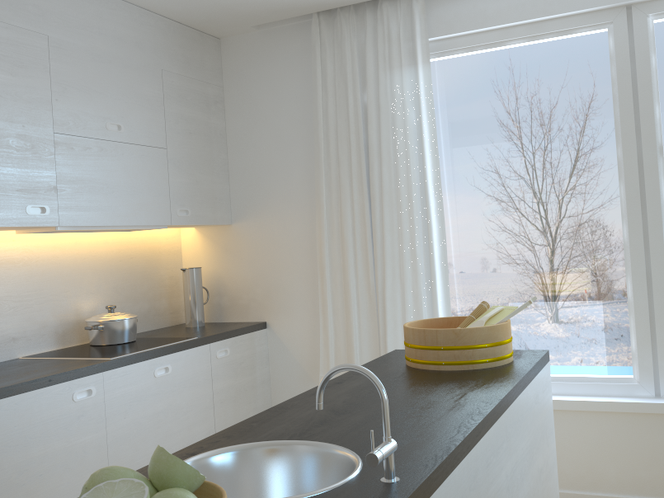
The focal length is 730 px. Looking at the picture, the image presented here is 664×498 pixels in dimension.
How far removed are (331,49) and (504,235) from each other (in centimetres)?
143

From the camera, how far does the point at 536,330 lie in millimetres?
3828

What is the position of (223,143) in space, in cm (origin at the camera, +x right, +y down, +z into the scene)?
(-67, -64, 444)

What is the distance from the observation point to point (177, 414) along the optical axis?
3.59 m

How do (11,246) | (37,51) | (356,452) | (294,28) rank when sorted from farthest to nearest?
(294,28)
(11,246)
(37,51)
(356,452)

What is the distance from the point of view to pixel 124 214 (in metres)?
3.60

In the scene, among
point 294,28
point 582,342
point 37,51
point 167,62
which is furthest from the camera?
point 294,28

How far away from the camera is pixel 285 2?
153 inches

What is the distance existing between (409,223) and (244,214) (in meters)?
1.09

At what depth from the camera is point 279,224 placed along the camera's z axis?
435 cm

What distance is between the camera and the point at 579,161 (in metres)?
3.71

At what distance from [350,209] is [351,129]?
17.5 inches

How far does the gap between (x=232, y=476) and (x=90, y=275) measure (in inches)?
100

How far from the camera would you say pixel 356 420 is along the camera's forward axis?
1842 millimetres

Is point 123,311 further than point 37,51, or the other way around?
point 123,311

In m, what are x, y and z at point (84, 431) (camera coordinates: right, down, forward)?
(-1.02, 0.75, 3.02)

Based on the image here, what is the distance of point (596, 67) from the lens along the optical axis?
365 cm

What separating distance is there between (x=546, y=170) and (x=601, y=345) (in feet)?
3.04

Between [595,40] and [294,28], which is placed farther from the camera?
[294,28]

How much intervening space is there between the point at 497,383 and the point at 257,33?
2.93 m

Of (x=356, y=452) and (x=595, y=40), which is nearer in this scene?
(x=356, y=452)

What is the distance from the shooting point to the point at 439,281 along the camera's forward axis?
3879 mm

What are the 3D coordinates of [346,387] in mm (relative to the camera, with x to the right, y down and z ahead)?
(43, 426, 2253)
